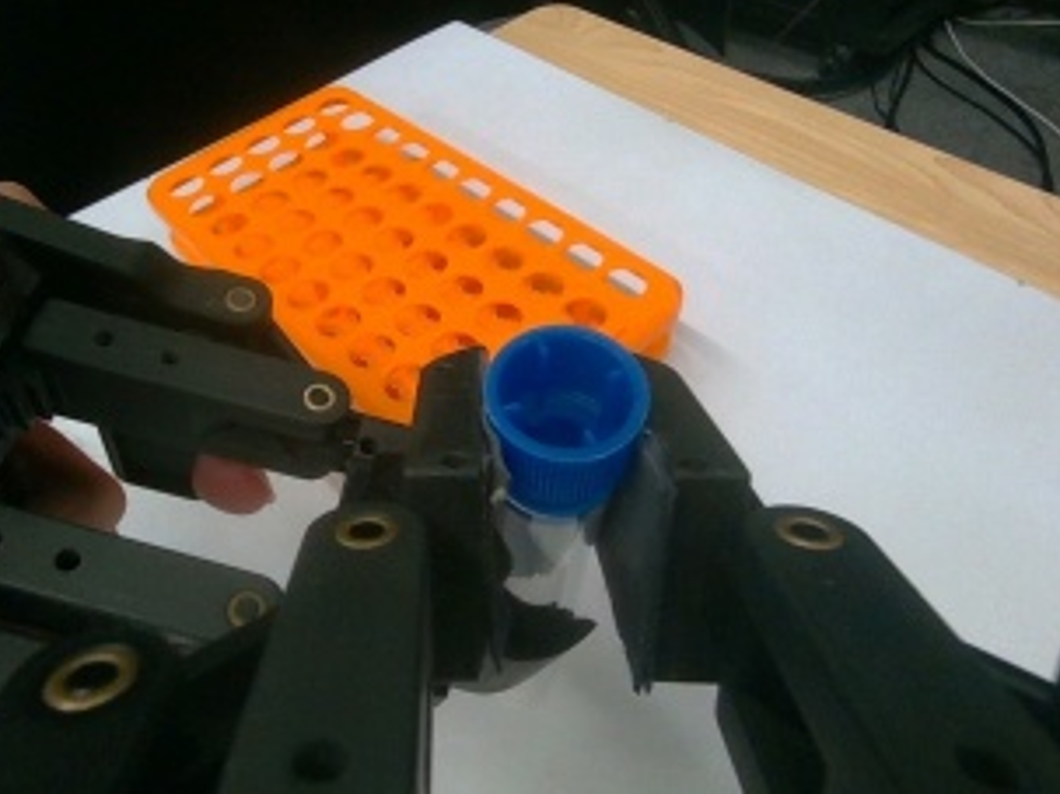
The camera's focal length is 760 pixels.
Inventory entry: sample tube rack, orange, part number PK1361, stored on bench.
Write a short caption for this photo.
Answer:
Gripper holding a blue-capped tube
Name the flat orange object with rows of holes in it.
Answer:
A tube rack
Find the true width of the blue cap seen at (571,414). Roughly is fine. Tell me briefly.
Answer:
Around 17 millimeters across.
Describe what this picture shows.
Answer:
Dark gripper jaws hold a clear tube with a blue cap above a white surface, with an empty orange tube rack behind it.
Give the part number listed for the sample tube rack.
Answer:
PK1361
